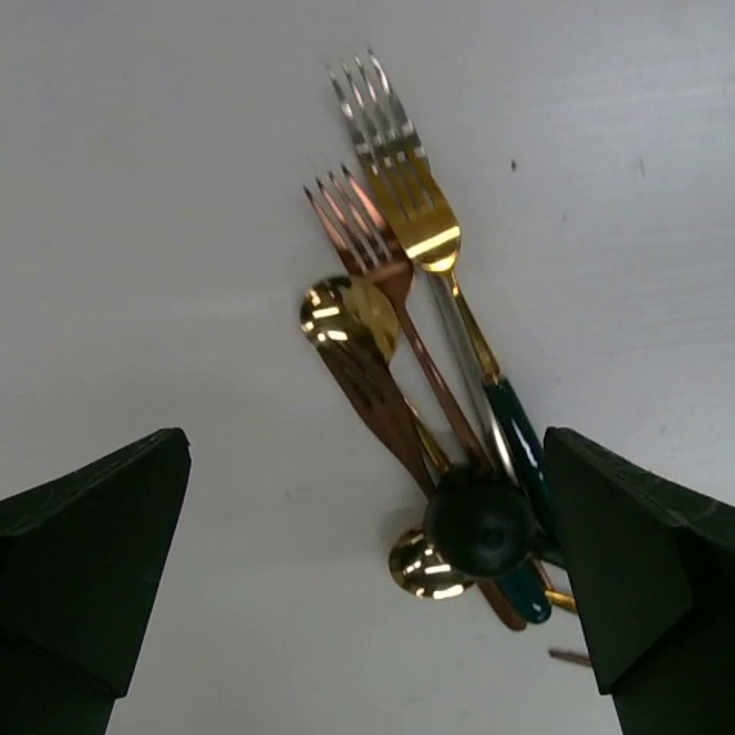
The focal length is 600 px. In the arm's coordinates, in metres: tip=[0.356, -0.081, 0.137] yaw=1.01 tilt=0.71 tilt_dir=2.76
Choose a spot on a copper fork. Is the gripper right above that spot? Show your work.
Copper fork: pixel (371, 253)
Spot straight below the gripper: (412, 360)
Gap right in the picture ≈ -0.017 m
Gap up in the picture ≈ 0.046 m
Picture right, in the arm's axes = (cos(yaw), sin(yaw)) = (cos(1.01), sin(1.01)) = (0.532, 0.847)
Picture up, in the arm's axes = (-sin(yaw), cos(yaw)) = (-0.847, 0.532)
Move = gap right × picture right + gap up × picture up = -0.017 × (0.532, 0.847) + 0.046 × (-0.847, 0.532) = (-0.048, 0.010) m
Target = tip + move = (0.356, -0.081) + (-0.048, 0.010) = (0.308, -0.071) m
Distance to move = √((-0.048)² + 0.010²) = 0.049 m
Lined up (within 0.02 m)? 0.049 ≥ 0.02, so no
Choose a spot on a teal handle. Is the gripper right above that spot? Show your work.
Teal handle: pixel (521, 585)
Spot straight below the gripper: (412, 360)
Gap right in the picture ≈ 0.051 m
Gap up in the picture ≈ -0.102 m
Picture right, in the arm's axes = (cos(yaw), sin(yaw)) = (cos(1.01), sin(1.01)) = (0.532, 0.847)
Picture up, in the arm's axes = (-sin(yaw), cos(yaw)) = (-0.847, 0.532)
Move = gap right × picture right + gap up × picture up = 0.051 × (0.532, 0.847) + (-0.102) × (-0.847, 0.532) = (0.114, -0.011) m
Target = tip + move = (0.356, -0.081) + (0.114, -0.011) = (0.470, -0.092) m
Distance to move = √(0.114² + (-0.011)²) = 0.115 m
Lined up (within 0.02 m)? 0.115 ≥ 0.02, so no
